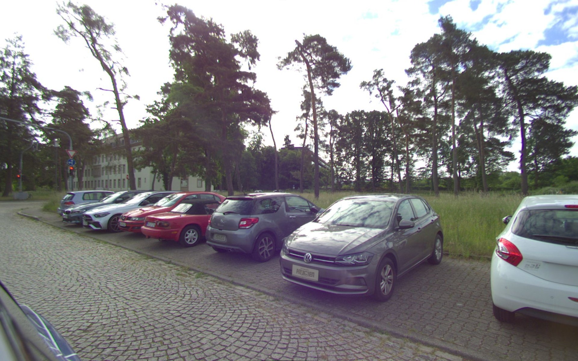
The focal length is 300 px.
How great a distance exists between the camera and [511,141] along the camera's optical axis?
120 feet

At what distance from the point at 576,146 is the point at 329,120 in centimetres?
3499

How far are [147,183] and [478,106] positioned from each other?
62922 millimetres

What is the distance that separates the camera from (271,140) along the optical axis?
161ft

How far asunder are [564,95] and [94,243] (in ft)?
153

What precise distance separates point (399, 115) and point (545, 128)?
18621 millimetres

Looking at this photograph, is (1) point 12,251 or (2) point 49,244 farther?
(2) point 49,244

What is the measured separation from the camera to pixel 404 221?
4.70m

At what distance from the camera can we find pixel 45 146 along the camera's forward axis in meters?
41.9

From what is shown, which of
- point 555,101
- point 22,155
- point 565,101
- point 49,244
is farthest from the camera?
point 22,155

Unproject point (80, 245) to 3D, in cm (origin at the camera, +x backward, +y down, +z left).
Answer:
(-846, 181, 574)

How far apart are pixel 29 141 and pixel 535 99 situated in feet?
229

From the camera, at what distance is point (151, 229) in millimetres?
7962

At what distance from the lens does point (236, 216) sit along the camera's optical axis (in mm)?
6466

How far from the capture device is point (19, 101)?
140 ft

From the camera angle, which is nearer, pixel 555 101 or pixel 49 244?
pixel 49 244

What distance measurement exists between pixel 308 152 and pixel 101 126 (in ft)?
130

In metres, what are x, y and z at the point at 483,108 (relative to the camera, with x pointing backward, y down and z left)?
(-38.33, -8.81, -25.39)

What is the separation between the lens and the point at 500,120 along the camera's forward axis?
3721 centimetres

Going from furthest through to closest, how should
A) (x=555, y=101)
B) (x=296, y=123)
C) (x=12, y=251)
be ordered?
(x=296, y=123)
(x=555, y=101)
(x=12, y=251)

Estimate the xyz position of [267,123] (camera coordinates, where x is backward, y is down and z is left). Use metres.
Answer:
(-20.88, -3.79, 1.19)

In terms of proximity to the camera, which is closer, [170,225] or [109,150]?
[170,225]

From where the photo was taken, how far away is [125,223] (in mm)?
9623
